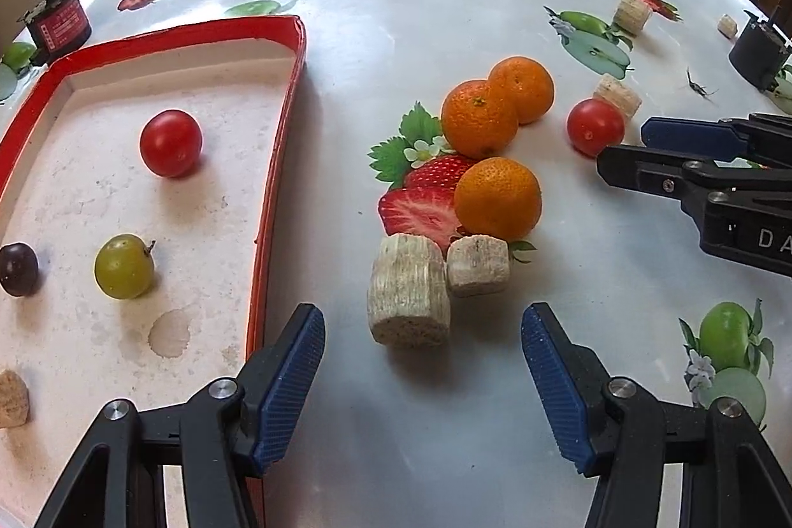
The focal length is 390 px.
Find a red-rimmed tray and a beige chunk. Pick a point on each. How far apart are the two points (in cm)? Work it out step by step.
Red-rimmed tray: pixel (234, 73), depth: about 20.5 cm
Beige chunk: pixel (408, 298), depth: about 12.3 cm
Difference across the image: about 15.2 cm
Depth difference = 20.5 - 12.3 = 8.2 cm
Total distance = sqrt(difference across the image^2 + depth difference^2) = sqrt(15.2^2 + 8.2^2) = 17.3 cm
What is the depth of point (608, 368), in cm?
13.8
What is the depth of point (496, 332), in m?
0.144
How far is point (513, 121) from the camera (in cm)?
17.4
